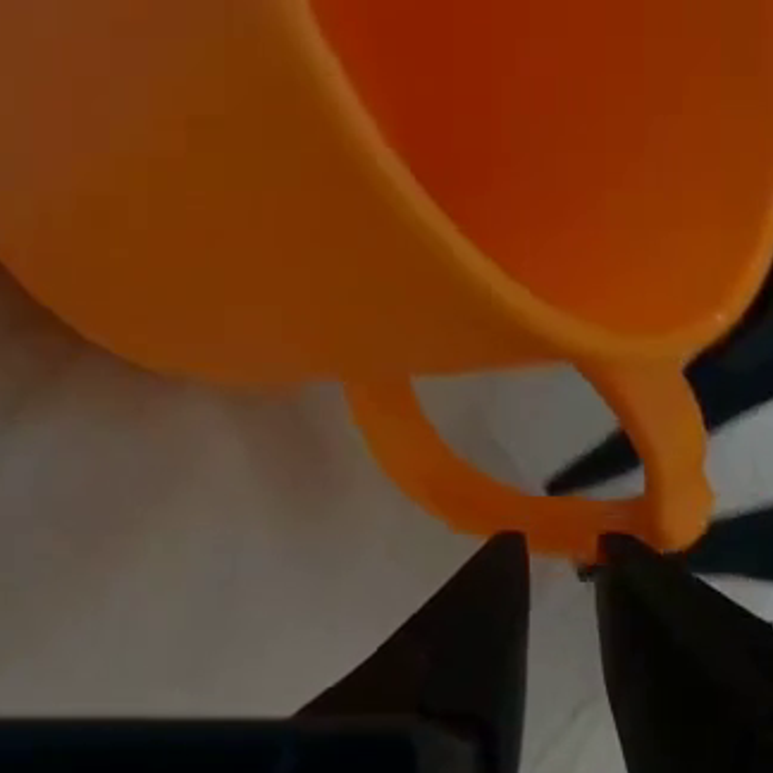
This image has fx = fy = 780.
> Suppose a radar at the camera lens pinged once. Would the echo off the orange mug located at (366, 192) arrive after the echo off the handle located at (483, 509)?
no
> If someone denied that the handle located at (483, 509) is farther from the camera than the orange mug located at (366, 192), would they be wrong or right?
wrong
